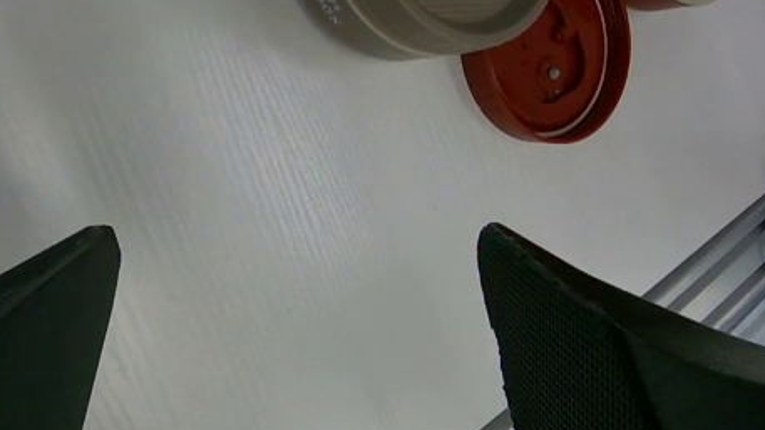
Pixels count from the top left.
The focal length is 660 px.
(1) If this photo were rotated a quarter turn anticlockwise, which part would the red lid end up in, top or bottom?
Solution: top
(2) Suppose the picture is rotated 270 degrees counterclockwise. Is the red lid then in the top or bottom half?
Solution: bottom
